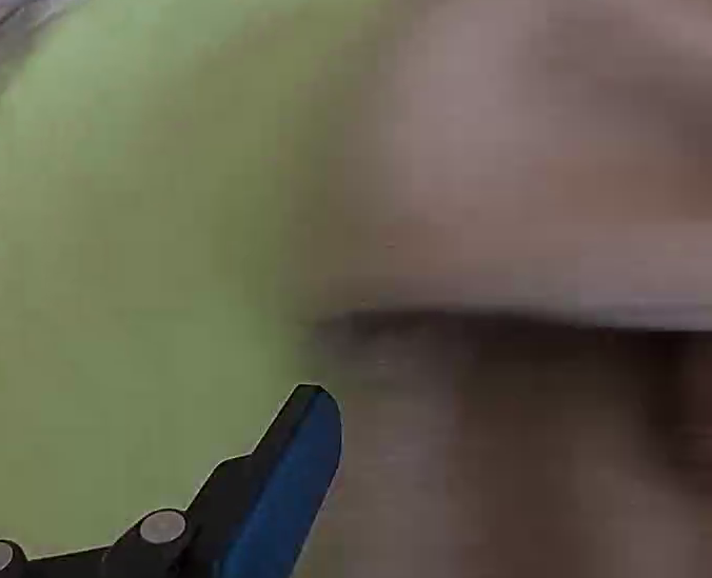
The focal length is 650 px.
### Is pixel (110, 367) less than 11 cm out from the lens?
no

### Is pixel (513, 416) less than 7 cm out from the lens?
no

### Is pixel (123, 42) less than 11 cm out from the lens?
no

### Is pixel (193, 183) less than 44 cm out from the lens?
yes

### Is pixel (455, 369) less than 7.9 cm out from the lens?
no

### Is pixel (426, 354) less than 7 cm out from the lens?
no

